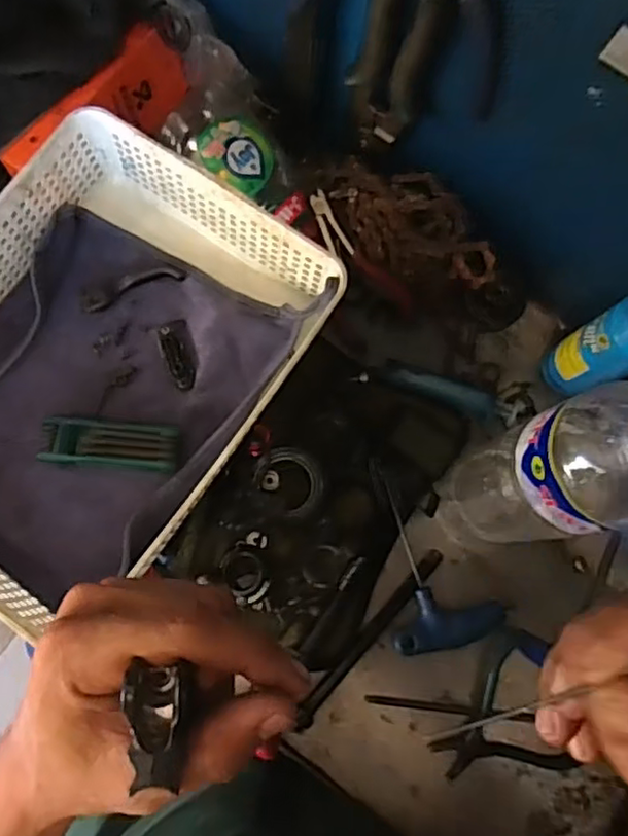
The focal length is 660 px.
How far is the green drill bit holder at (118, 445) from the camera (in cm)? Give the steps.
Opposite edges: (42, 438), (181, 450)
True size ≈ 11.0 cm
Size in pixels = sqrt((181 - 42)^2 + (450 - 438)^2) = 140 px
Distance = focal length * true size / size in pixels = 660 * 11.0 / 140 = 51.9 cm
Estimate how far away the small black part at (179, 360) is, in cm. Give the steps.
Opposite edges: (170, 321), (188, 391)
True size ≈ 5.8 cm
Size in pixels = sqrt((188 - 170)^2 + (391 - 321)^2) = 72 px
Distance = focal length * true size / size in pixels = 660 * 5.8 / 72 = 53.2 cm
